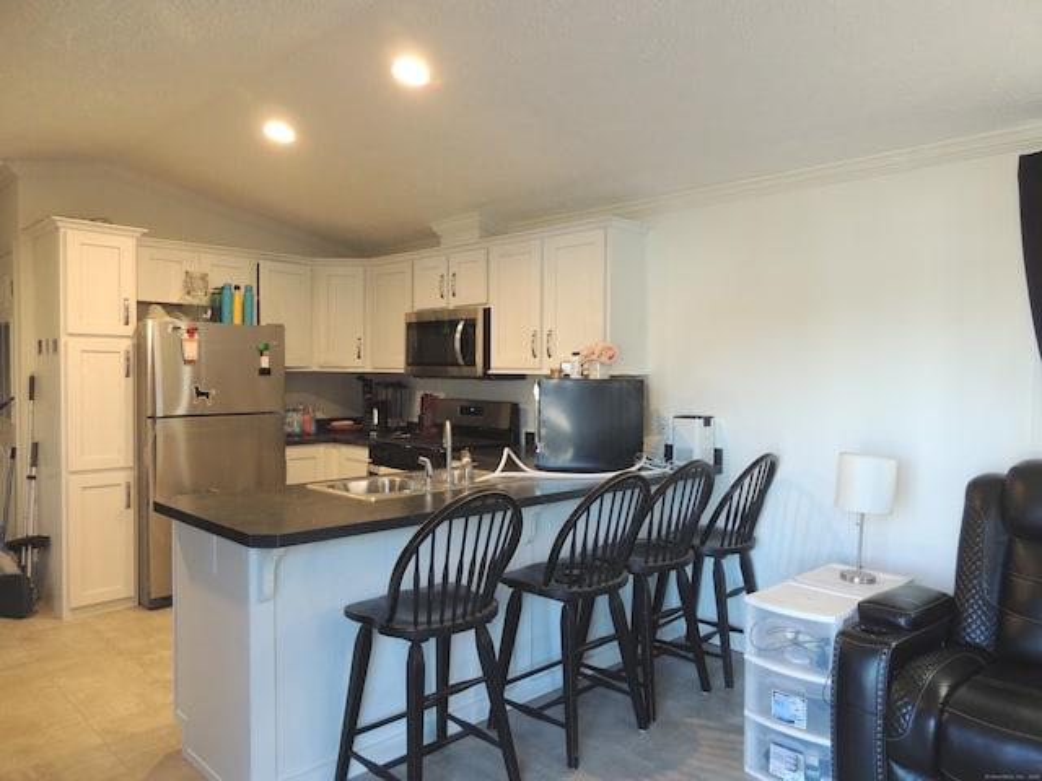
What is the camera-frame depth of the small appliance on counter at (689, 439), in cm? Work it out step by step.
Edges: (685, 415), (685, 463)
Real size parallel to the image plane ~ 23.9 cm
Size in the image = 463 - 415 = 48 px
Focal length ~ 750 px
Distance = focal length * real size / size in the image = 750 * 23.9 / 48 = 373.4 cm
